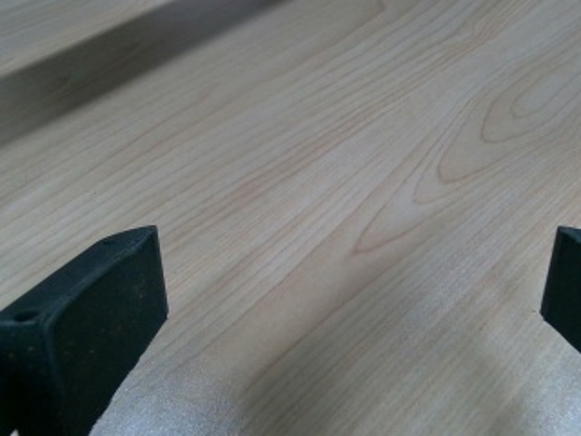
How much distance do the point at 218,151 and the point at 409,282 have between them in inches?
6.70

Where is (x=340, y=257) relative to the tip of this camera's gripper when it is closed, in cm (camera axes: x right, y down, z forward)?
(1.3, 1.4, 10.9)

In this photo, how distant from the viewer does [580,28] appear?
32.7 cm

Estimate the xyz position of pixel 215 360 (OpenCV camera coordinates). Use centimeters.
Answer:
(-3.7, 7.0, 19.6)

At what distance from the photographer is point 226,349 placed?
0.199m

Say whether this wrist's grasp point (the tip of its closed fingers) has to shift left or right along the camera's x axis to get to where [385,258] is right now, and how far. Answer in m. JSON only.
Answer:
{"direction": "right", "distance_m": 0.037}

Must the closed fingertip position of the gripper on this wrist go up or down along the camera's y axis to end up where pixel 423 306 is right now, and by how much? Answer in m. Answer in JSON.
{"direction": "down", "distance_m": 0.037}

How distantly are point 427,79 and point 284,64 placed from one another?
0.424 ft

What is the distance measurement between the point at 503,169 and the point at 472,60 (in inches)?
5.07

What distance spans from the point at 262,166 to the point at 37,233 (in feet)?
0.502

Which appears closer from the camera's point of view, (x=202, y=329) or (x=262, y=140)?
(x=202, y=329)

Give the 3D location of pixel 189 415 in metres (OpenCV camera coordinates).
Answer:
(-0.046, 0.090, 0.182)

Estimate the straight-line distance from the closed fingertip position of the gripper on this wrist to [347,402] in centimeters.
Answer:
9.6

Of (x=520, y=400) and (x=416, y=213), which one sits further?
(x=416, y=213)

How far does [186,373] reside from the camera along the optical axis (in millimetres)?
195

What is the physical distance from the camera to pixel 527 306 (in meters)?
0.186

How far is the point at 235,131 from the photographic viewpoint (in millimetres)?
309

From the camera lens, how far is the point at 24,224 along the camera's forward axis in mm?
270

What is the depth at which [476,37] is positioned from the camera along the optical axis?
0.342 meters

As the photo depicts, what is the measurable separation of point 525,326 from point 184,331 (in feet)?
0.556

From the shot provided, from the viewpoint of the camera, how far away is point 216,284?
224mm

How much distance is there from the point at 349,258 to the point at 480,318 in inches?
2.87

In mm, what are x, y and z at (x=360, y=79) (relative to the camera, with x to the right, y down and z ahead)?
(59, -117, 329)

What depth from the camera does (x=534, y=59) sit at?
0.309 meters
